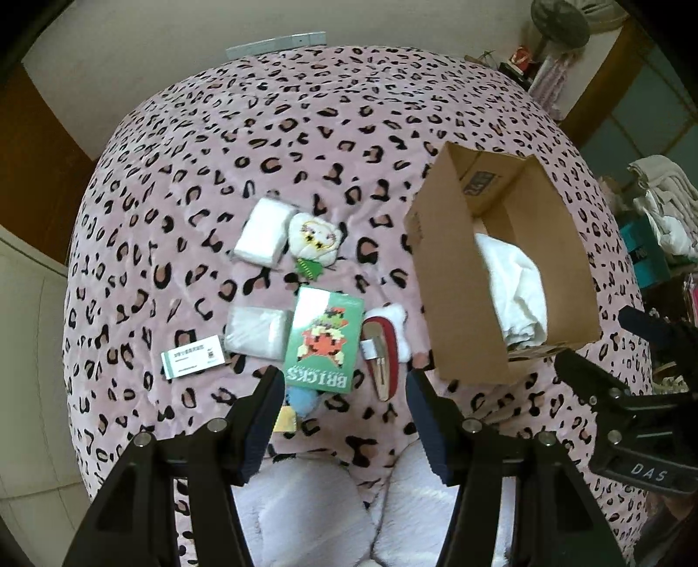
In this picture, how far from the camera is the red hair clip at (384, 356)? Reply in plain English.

From the lens, the red hair clip at (384, 356) is about 0.300 meters away.

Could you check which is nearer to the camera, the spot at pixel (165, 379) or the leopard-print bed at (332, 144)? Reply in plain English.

Comparing how far the spot at pixel (165, 379) and the leopard-print bed at (332, 144) are from the camera, the nearer is the spot at pixel (165, 379).

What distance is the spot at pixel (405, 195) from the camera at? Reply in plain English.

In this image, the depth of the spot at pixel (405, 195) is roughly 0.374 meters.

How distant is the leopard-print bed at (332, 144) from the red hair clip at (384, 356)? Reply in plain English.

The direct distance between the red hair clip at (384, 356) and the leopard-print bed at (332, 144) works out to 0.343 meters.

